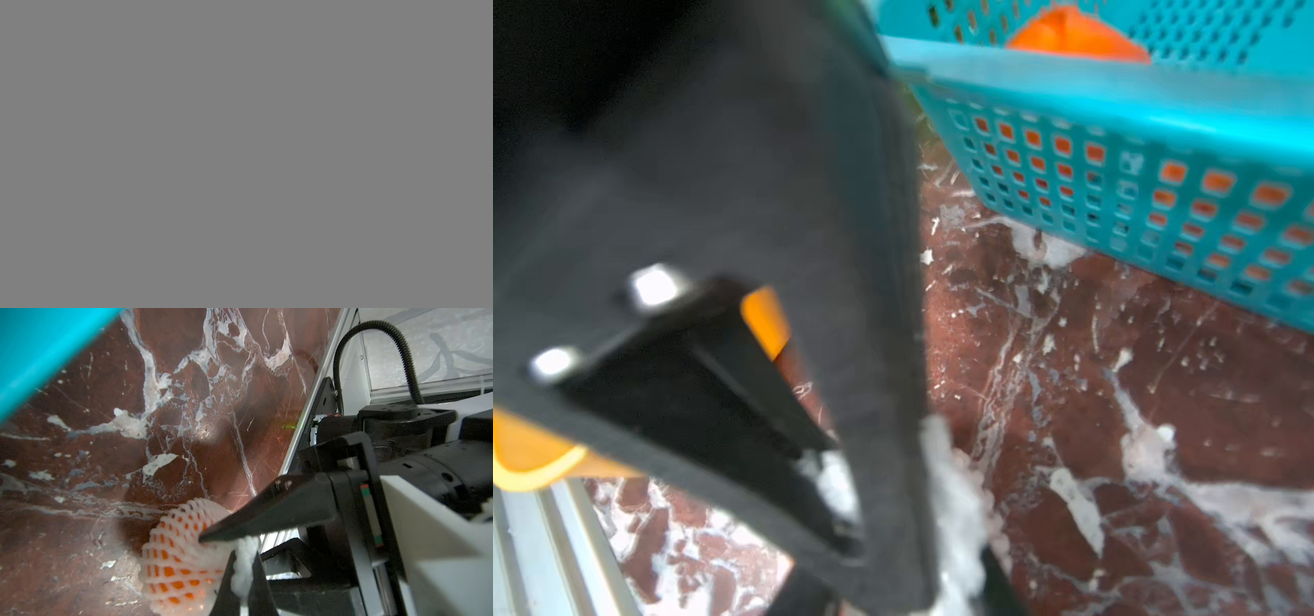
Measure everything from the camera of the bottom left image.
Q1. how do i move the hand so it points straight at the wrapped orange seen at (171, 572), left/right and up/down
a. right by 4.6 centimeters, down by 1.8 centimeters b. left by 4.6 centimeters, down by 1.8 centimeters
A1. b. left by 4.6 centimeters, down by 1.8 centimeters

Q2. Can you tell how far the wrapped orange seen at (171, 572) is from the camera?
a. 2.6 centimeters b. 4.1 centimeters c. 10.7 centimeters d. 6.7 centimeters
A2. c. 10.7 centimeters

